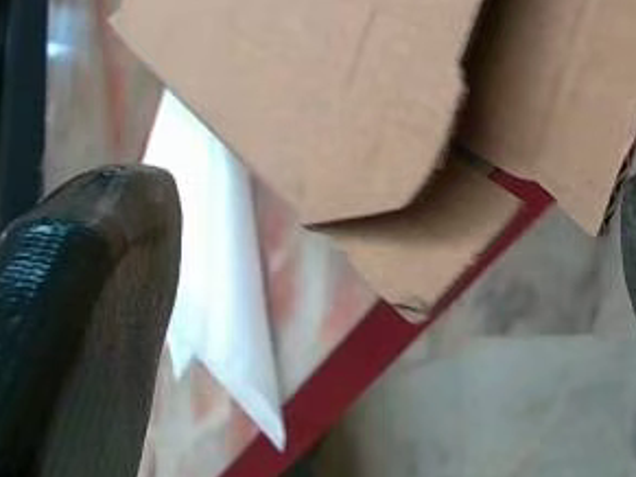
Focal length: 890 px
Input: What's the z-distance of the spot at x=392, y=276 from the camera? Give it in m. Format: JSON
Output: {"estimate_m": 0.148}
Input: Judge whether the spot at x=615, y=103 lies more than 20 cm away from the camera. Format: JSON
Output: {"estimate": false}
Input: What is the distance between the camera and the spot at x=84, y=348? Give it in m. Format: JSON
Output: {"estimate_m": 0.067}
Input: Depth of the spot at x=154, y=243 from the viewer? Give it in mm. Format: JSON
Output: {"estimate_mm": 88}
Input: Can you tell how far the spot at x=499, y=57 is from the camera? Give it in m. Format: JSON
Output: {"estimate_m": 0.134}
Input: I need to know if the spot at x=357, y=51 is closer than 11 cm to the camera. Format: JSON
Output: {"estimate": false}
